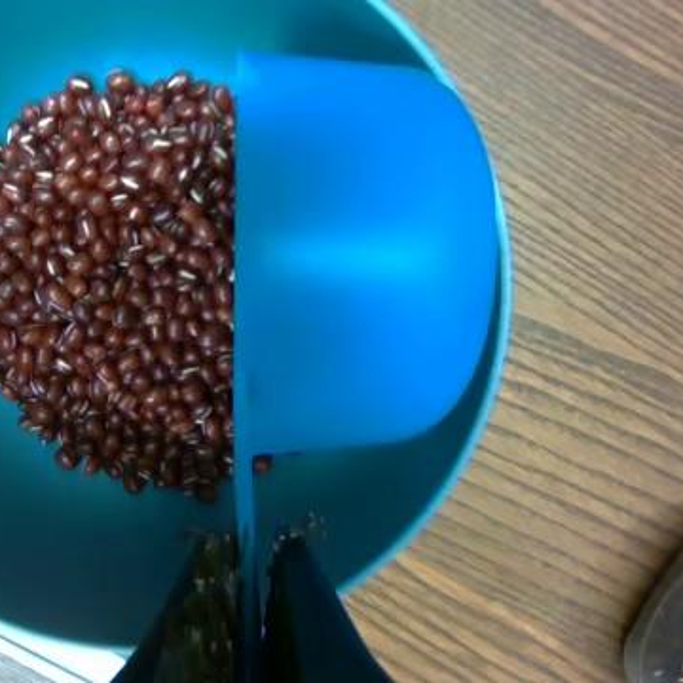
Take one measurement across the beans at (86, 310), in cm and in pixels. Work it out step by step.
Real span ≈ 11.8 cm
Edges: (86, 78), (86, 471)
Span in pixels = 471 − 78 = 393 px
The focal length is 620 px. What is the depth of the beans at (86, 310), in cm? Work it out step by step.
Depth = focal length × real span ÷ span in pixels = 620 × 11.8 ÷ 393 = 18.6 cm
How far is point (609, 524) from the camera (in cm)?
25.8
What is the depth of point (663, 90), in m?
0.240
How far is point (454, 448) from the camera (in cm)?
14.5
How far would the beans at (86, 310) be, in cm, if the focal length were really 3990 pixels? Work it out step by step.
Depth = focal length × real span ÷ span in pixels = 3990 × 11.8 ÷ 393 = 119.8 cm
